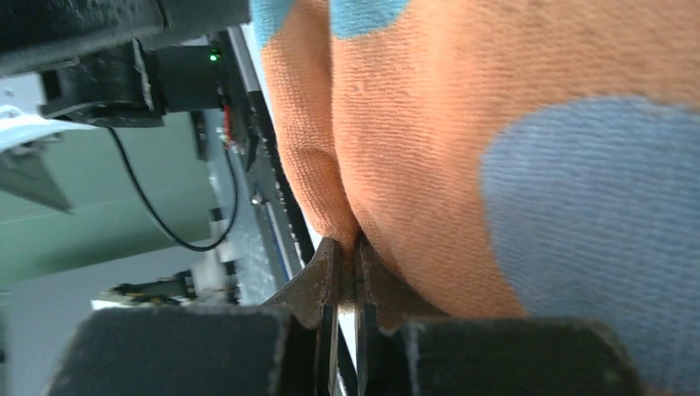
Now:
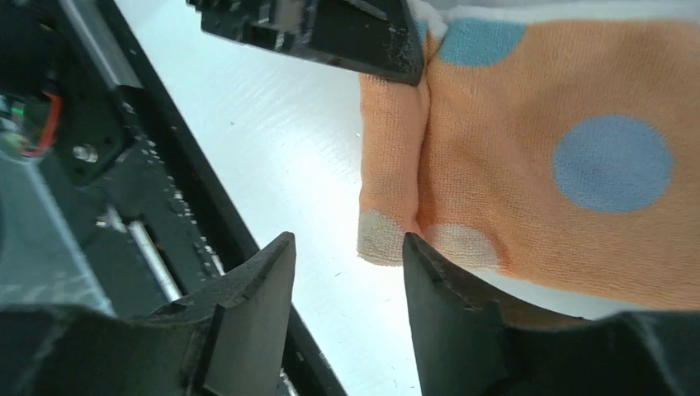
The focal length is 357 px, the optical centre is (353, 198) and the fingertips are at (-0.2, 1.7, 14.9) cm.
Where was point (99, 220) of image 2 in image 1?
[253, 199]
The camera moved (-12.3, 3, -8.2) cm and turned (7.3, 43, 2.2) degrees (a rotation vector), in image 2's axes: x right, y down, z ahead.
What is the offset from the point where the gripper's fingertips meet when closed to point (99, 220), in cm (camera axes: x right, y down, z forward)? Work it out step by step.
In image 1: (253, 199)
Lens distortion: small
With the camera's turn undone = (253, 199) rotated by (-7.3, -43, -2.2) degrees = (-238, 284)
Disparity in x = -238 − 99 = -337 px
Pixels from centre = -238 − 353 = -591 px
Depth = (focal length × move right − pixels from centre × move ahead) ÷ disparity = (357 × (-12.3) − (-591) × (-8.2)) ÷ (-337) = (-4391.1 − 4846.2) ÷ (-337) = -9237.3 ÷ (-337) = 27.4 cm
Right of the camera ≈ -19.7 cm
Down from the camera ≈ 1.8 cm
From the fingertips = (right, down, depth) − fingertips = (-19.7, 1.8, 27.4) − (-0.2, 1.7, 14.9) = (-19.5, 0.1, 12.5) cm
If I closed now, would that point be between the fingertips? no
